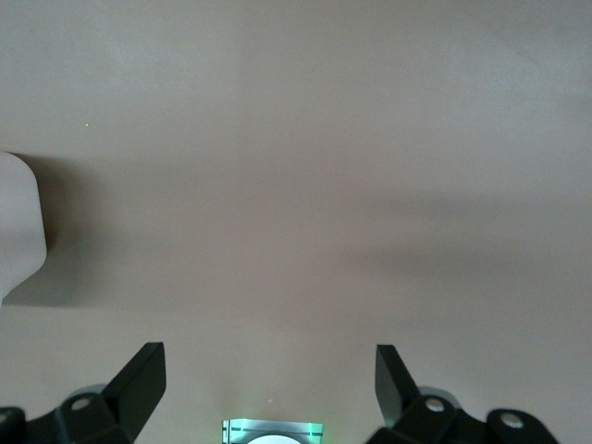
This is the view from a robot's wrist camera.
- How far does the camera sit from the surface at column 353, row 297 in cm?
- 60.7 centimeters
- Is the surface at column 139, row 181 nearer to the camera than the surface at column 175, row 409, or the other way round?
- the surface at column 139, row 181
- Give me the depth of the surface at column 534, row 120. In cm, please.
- 52.2 centimeters
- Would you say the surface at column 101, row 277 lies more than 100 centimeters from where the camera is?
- nope
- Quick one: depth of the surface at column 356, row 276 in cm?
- 59.5 centimeters
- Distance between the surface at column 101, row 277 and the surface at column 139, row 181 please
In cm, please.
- 18.4 centimeters
